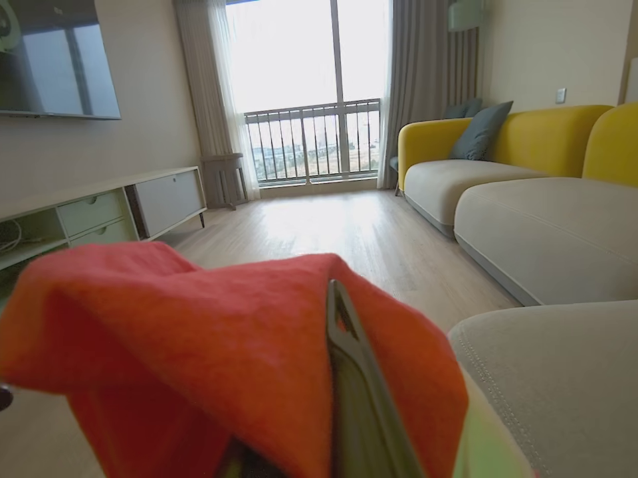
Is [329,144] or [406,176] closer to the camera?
[406,176]

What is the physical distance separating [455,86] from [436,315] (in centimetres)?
300.6

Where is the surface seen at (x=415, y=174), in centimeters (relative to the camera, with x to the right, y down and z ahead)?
(72.2, -47.8, 245.1)

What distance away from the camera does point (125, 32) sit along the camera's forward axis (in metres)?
2.391

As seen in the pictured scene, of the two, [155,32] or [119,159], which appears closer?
[119,159]

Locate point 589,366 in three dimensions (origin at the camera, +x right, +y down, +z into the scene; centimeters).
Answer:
(31.0, 14.7, 37.0)

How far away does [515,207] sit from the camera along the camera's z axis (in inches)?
44.59

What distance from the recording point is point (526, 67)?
8.049ft

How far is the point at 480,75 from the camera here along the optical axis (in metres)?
3.238

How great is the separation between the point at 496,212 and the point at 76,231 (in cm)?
175.4

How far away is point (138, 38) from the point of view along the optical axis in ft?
8.387

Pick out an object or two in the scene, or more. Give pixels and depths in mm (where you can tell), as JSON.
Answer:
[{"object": "seat", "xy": [610, 378], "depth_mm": 346}, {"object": "low TV cabinet", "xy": [93, 212], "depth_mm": 1545}, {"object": "red garment", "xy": [192, 332]}]

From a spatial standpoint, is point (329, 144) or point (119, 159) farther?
point (329, 144)

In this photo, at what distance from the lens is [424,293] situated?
1.311 metres

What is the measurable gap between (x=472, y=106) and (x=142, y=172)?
289.9cm

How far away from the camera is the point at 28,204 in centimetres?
133.5

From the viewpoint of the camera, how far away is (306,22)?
3412 millimetres

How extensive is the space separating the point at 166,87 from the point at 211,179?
3.225 ft
